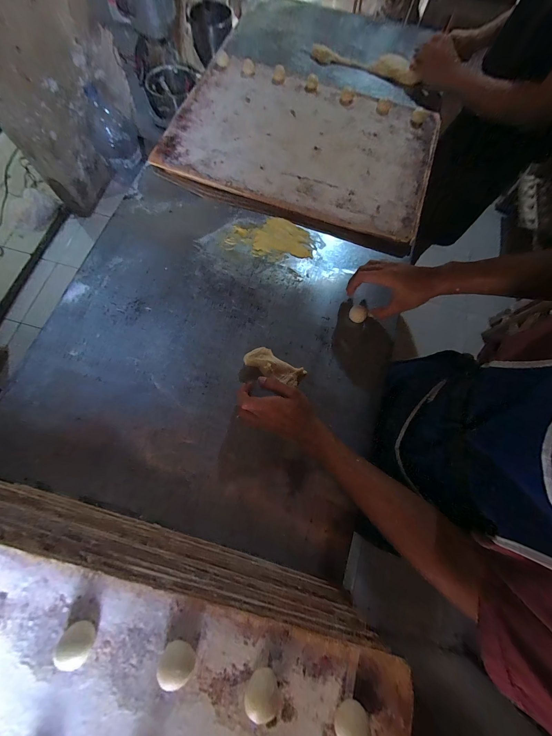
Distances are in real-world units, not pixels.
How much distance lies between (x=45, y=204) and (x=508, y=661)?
2.517m

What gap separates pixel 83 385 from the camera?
45.9 centimetres

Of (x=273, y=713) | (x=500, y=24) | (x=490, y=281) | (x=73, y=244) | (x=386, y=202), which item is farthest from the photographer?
(x=73, y=244)

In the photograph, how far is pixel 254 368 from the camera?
18.69 inches

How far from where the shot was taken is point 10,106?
4.149ft

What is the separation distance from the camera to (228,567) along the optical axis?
0.359 meters

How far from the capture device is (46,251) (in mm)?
1603

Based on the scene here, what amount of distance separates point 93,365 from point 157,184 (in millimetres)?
435

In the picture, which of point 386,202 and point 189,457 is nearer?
point 189,457

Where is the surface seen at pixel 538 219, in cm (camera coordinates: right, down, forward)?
(145.3, -82.0, 146.3)

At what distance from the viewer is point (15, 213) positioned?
5.372ft

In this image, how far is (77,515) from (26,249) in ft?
6.317

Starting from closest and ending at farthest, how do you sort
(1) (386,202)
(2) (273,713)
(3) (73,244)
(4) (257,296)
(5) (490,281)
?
(2) (273,713)
(5) (490,281)
(4) (257,296)
(1) (386,202)
(3) (73,244)

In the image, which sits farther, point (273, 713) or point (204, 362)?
point (204, 362)

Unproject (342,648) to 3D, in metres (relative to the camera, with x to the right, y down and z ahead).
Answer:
(0.070, 0.293, 0.276)

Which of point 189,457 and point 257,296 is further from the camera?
point 257,296

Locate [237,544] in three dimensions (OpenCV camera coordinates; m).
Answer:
(-0.059, 0.272, 0.407)

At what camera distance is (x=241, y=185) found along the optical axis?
0.574 metres

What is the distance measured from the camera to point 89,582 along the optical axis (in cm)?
28.0

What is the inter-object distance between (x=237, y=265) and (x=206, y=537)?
0.486 metres

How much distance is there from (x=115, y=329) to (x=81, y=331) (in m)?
0.060

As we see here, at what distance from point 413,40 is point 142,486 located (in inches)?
49.62

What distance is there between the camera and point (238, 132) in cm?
62.9
